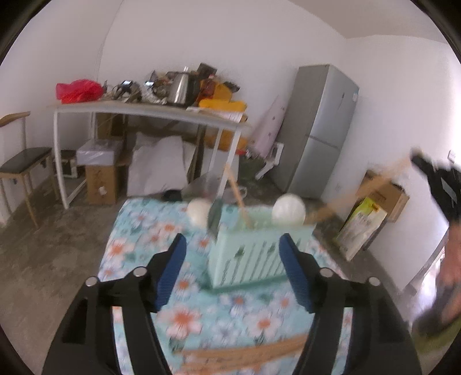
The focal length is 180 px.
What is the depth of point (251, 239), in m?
0.25
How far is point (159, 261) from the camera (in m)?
0.08
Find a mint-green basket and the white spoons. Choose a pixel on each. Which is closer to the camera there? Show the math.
Mint-green basket: at (253, 253), depth ≈ 26.6 cm
White spoons: at (288, 207), depth ≈ 31.0 cm
Comparison: 26.6 < 31.0
Answer: mint-green basket
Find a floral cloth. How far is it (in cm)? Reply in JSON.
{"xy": [138, 239], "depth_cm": 32.8}
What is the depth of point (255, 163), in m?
1.99
